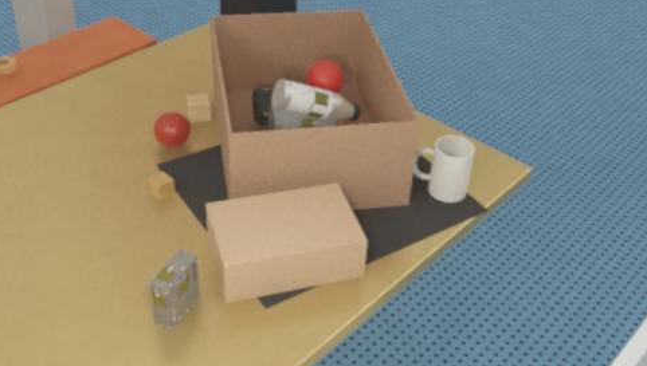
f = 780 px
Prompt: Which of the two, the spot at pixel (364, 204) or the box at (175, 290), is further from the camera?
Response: The spot at pixel (364, 204)

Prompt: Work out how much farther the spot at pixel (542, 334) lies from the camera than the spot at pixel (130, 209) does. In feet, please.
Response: Around 2.8 ft

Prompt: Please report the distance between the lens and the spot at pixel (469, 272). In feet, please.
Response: Around 7.6 ft

